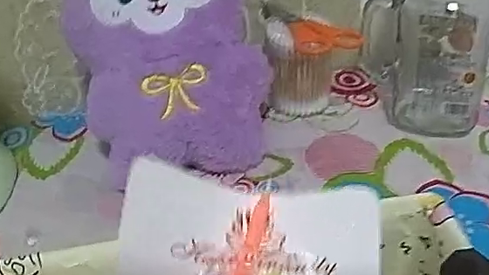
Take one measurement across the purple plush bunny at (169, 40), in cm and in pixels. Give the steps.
Real size ≈ 12.1 cm
Endpoints: (82, 64), (242, 21)
Size in the image = √((242 − 82)² + (64 − 21)²) = 166 px
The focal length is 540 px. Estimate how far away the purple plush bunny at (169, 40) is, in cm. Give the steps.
Distance = focal length × real size ÷ size in the image = 540 × 12.1 ÷ 166 = 39.4 cm
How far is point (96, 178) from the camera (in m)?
0.417
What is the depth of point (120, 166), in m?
0.390
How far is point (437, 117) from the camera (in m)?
0.401
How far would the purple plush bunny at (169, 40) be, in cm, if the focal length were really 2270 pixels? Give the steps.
Distance = focal length × real size ÷ size in the image = 2270 × 12.1 ÷ 166 = 165.5 cm
